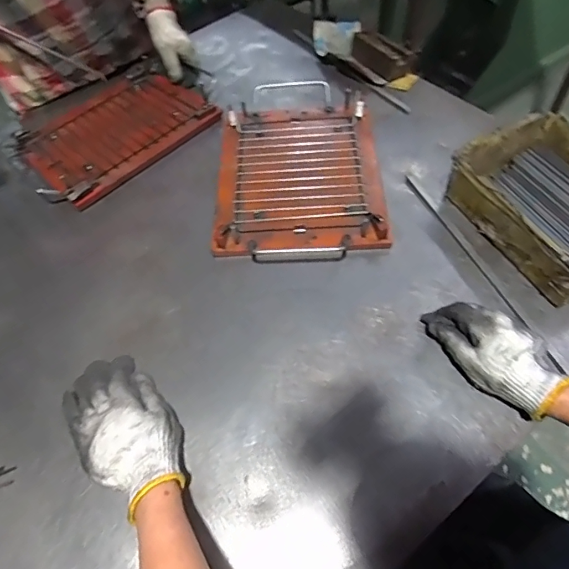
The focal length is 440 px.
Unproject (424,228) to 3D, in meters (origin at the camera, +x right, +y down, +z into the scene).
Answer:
(0.194, -0.077, 0.612)

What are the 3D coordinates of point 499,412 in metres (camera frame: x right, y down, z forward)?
(0.233, 0.139, 0.480)

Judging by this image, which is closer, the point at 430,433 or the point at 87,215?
the point at 430,433

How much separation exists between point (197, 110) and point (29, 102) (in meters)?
0.37

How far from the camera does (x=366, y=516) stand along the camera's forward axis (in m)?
0.44

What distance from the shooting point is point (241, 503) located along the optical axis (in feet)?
1.48

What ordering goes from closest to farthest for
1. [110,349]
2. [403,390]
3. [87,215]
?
[403,390]
[110,349]
[87,215]

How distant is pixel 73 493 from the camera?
0.46 m

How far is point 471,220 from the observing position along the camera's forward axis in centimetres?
61.8

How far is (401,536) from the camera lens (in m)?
0.43

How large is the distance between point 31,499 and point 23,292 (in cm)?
27.8

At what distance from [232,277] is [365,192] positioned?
236mm

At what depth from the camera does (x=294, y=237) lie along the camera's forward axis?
617 mm

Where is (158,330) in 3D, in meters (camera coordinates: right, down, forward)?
(-0.160, 0.059, 0.563)

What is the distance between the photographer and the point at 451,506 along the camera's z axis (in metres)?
0.44

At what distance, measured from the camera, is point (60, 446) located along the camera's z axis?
488mm

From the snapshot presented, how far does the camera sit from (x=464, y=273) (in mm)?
576

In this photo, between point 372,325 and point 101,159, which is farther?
point 101,159

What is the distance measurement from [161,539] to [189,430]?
0.460 ft

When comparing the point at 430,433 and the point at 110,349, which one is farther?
the point at 110,349

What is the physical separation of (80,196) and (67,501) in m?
0.44

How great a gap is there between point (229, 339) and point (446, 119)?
1.729 ft

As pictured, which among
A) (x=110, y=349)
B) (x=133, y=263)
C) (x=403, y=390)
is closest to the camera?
(x=403, y=390)
